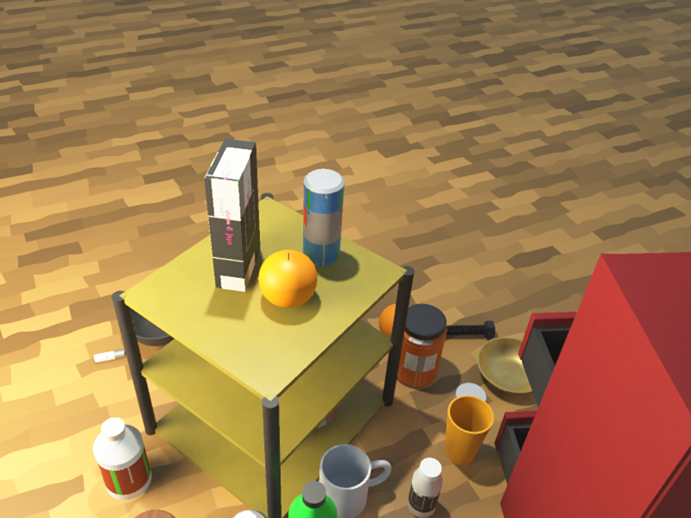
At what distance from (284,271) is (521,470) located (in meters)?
0.431

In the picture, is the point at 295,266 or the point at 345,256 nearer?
the point at 295,266

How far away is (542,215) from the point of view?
5.169 feet

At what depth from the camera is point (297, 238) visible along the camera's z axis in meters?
0.996

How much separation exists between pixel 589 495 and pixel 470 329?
54.9cm

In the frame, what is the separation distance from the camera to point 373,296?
0.915 metres

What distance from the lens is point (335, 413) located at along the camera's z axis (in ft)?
3.697

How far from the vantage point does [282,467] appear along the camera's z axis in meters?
1.048

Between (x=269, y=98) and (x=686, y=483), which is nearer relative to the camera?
(x=686, y=483)

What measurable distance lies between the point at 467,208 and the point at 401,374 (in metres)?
0.547

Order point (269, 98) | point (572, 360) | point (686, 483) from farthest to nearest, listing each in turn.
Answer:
point (269, 98) > point (572, 360) > point (686, 483)

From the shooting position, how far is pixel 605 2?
260.1cm

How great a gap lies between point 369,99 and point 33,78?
957 millimetres

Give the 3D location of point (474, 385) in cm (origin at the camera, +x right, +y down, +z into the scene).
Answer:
(22.1, 21.6, 116.2)

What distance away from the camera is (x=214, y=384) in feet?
3.201

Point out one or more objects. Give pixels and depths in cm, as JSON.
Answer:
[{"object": "mug", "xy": [349, 474], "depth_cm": 104.3}, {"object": "battery", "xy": [110, 356], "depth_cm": 118.8}, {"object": "cup", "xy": [469, 420], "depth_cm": 108.0}, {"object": "bottle", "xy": [122, 459], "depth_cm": 94.3}]

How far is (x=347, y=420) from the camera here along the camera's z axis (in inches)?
44.01

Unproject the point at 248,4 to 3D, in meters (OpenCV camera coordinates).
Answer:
(-0.343, -0.899, 2.403)
